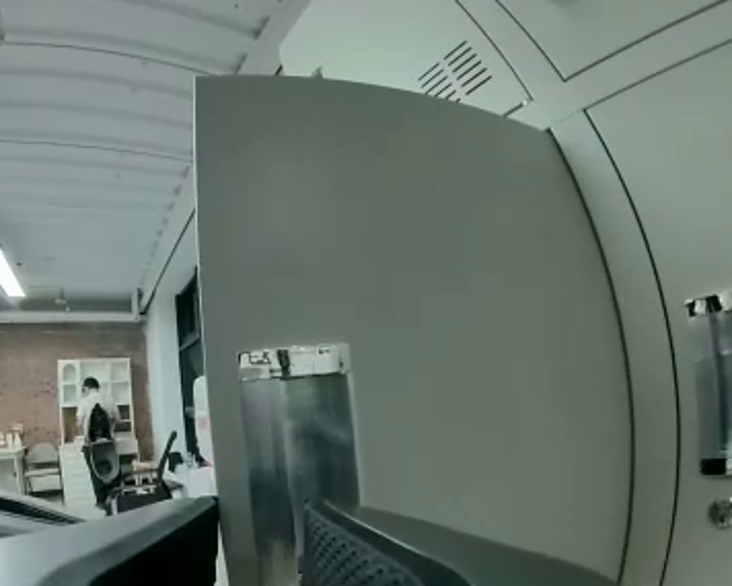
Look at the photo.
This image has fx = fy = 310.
If I drew a straight line from the door seen at <395, 288> to the spot at pixel <85, 241>, how long would it be? Round it.

354 cm

What's the camera depth reading for the door seen at <395, 288>? Round it.

13 cm

Along the viewing direction, how far away is the spot at pixel <371, 218>? Round it.

13 cm

Is the spot at pixel <161, 336> less than 500 cm from the camera?

Yep

checking depth order, the spot at pixel <391, 260> or the spot at pixel <87, 218> nearer the camera?

The spot at pixel <391, 260>

For this image, determine the depth of the spot at pixel <461, 295>. Round it.

14 cm

